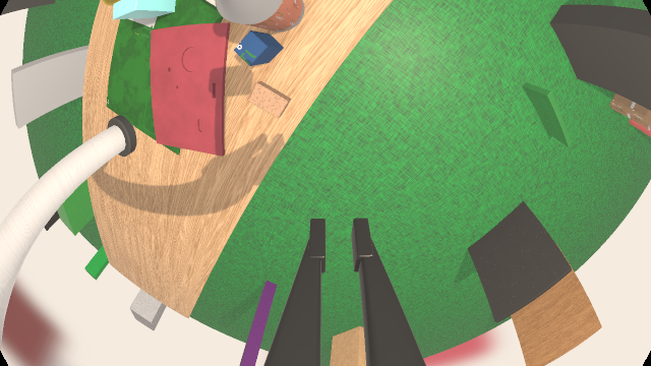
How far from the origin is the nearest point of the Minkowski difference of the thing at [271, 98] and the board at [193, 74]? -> 0.045 m
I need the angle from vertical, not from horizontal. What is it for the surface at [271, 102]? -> 90 degrees
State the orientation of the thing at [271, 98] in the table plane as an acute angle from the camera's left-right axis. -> 33 degrees
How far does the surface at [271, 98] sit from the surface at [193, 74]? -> 0.134 m
